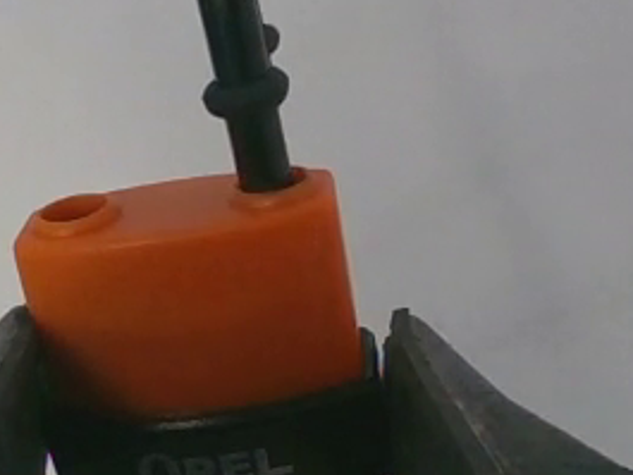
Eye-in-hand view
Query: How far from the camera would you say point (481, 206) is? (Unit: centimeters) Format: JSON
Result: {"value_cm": 36.9}
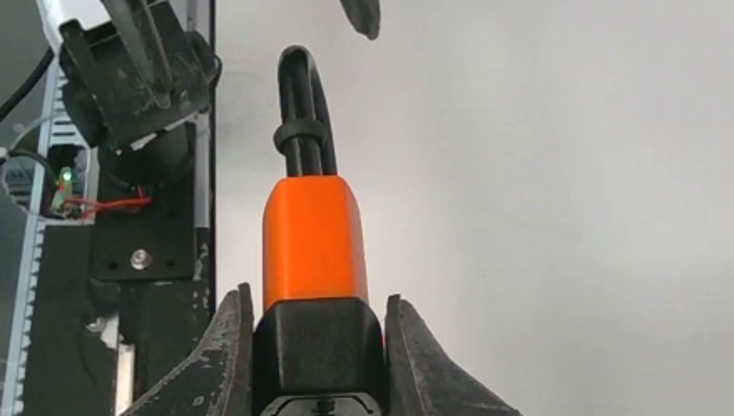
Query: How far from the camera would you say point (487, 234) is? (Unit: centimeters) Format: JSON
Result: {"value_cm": 54.8}
